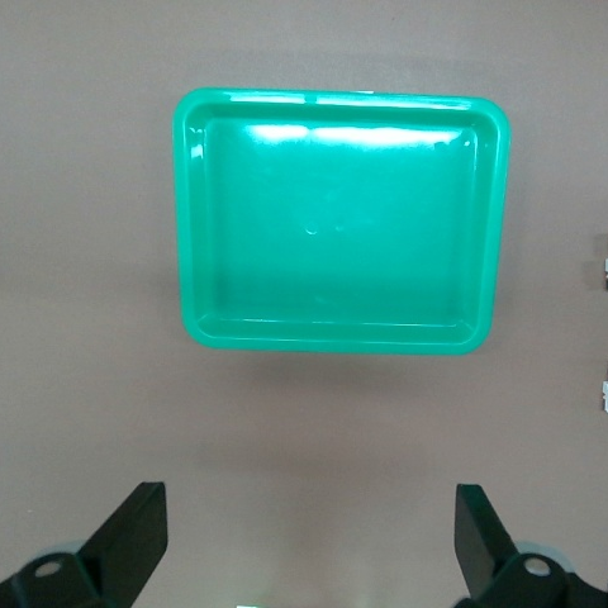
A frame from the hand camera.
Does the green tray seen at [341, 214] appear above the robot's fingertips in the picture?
Yes.
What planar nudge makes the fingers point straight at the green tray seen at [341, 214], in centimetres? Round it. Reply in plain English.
Adjust 1 centimetre to the right and 13 centimetres up.
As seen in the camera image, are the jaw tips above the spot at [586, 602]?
Yes.
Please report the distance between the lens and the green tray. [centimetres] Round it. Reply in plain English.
52 centimetres.
